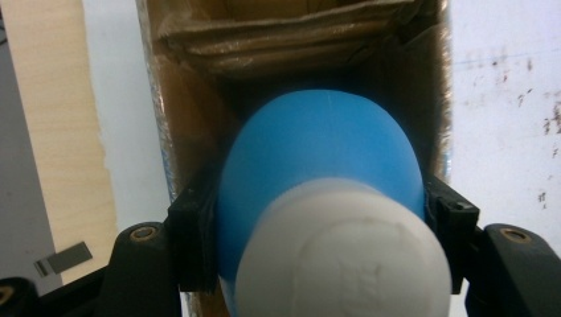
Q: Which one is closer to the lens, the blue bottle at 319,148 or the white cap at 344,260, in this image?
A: The white cap
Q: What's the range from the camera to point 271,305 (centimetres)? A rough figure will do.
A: 5 cm
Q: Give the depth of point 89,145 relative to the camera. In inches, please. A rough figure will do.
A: 11 in
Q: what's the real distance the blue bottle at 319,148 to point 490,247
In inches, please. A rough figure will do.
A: 2 in
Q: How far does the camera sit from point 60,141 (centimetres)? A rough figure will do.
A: 29 cm
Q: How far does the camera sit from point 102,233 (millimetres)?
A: 302 mm
